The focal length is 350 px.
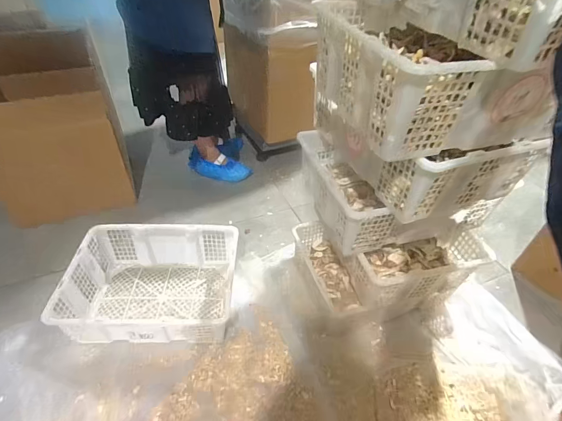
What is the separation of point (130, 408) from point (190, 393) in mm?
149

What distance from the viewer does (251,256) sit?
3.920 feet

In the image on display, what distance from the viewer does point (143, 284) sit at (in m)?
1.146

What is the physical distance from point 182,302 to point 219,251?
203 millimetres

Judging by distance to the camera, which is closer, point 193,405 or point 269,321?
point 193,405

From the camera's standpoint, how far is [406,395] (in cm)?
87.8

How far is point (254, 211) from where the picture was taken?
1.462m

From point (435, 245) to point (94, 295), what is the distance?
1.057m

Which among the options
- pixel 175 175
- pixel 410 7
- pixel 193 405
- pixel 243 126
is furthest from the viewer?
pixel 243 126

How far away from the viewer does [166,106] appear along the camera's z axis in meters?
1.291

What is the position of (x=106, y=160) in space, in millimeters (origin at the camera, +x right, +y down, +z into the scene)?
(-665, -192, 1316)

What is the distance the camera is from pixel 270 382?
913 millimetres

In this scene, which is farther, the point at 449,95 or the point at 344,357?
the point at 344,357

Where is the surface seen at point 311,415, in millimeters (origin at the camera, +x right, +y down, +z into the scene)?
(76, 511, 859)

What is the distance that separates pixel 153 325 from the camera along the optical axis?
94.0 cm

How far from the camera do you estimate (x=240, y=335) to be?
1.010 metres

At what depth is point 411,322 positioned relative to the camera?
101.4 centimetres

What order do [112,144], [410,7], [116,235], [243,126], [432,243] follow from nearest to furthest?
1. [410,7]
2. [432,243]
3. [116,235]
4. [112,144]
5. [243,126]

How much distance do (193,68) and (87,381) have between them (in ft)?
3.427

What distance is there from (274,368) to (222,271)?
0.383 metres

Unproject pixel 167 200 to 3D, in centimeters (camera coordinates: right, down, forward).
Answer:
(-48.8, -4.2, 147.9)

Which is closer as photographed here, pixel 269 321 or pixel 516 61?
pixel 516 61

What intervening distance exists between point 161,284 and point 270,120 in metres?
0.844
